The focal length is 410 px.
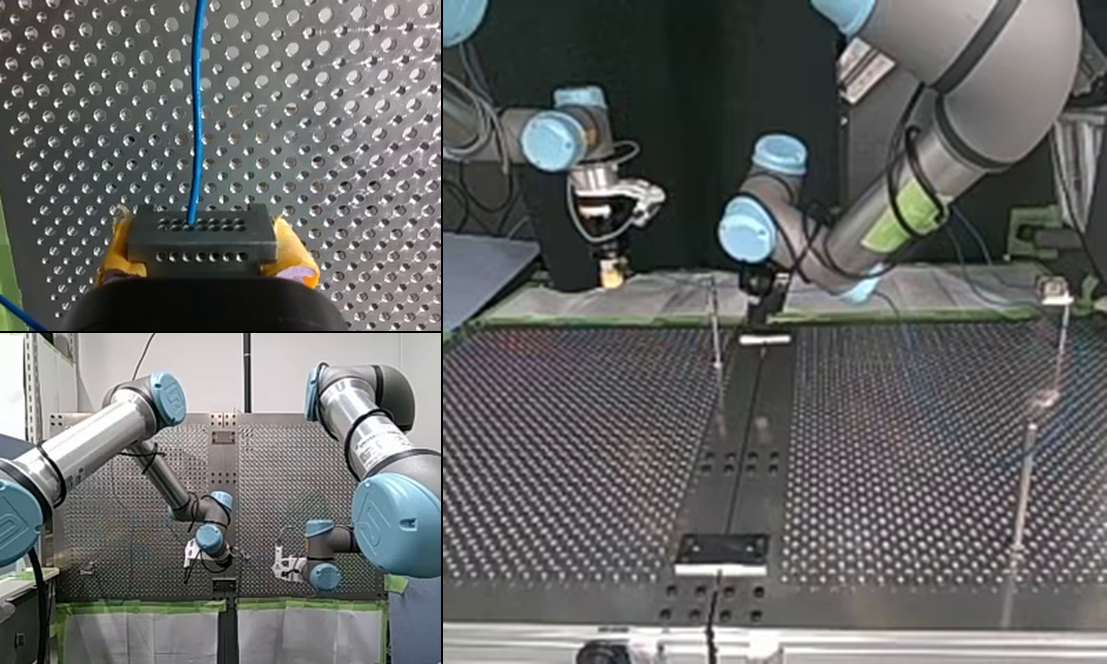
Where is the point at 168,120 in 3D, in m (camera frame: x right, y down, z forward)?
(-0.038, -0.033, 0.304)

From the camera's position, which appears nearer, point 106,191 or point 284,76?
point 284,76

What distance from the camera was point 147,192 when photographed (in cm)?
32.7

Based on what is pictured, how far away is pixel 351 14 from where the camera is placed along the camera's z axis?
0.893ft

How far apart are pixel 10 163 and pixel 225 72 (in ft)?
0.612

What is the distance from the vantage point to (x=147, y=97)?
0.299 metres

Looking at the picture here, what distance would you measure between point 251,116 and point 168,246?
0.199 metres

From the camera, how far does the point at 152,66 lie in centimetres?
29.1

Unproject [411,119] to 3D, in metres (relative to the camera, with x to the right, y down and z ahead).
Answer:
(0.130, -0.031, 0.294)

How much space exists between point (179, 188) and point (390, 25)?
18.2 centimetres

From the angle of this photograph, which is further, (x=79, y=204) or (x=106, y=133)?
(x=79, y=204)

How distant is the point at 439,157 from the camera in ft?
1.004

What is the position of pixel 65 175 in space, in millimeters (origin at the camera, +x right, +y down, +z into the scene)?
(-124, 8, 326)

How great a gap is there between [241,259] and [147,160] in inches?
8.40

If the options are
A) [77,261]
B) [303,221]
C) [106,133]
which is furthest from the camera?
[77,261]

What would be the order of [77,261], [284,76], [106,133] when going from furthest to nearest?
[77,261], [106,133], [284,76]

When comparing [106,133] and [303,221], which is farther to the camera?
[303,221]

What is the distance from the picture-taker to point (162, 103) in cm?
30.0

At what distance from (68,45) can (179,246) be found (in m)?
0.227

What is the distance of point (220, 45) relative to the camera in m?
0.283

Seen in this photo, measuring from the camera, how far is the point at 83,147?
31.7 centimetres

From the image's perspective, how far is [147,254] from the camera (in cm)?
11.4
